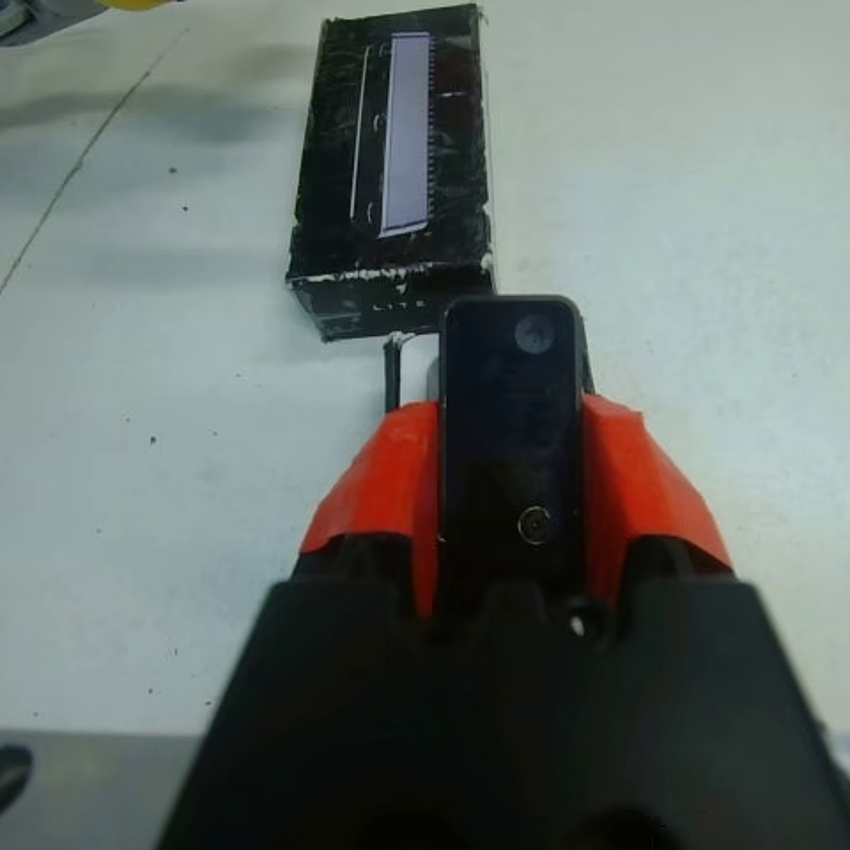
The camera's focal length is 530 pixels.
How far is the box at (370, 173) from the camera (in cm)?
15.1
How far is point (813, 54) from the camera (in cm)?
19.0
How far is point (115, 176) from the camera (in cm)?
19.5
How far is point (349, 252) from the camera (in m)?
0.14
